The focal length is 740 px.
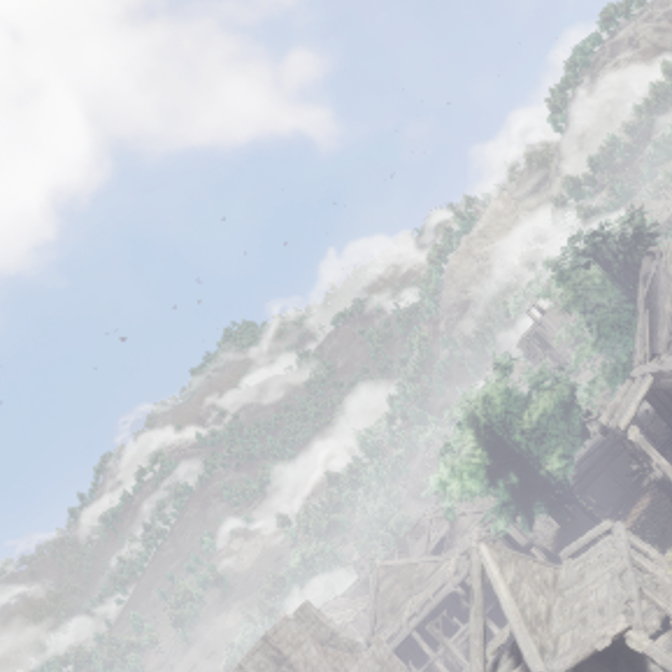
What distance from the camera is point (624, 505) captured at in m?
43.9

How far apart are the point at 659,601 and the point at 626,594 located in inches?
95.8

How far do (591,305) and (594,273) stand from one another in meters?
2.15

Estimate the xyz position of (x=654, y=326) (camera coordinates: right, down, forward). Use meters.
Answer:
(13.43, -0.39, 29.36)

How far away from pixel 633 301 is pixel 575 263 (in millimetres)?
3802

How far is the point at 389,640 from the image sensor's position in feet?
170

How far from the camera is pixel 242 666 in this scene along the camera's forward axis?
1540 inches

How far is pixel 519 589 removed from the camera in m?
23.6

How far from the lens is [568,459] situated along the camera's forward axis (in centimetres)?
3952

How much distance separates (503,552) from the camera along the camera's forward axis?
25145 mm

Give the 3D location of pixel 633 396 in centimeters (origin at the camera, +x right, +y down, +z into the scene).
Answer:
(1156, 230, 2739)

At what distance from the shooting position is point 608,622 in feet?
66.1

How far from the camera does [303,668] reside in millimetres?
37851

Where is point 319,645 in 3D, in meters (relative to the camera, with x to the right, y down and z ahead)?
(-0.25, 14.96, 39.49)

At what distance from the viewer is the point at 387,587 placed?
51.9 metres
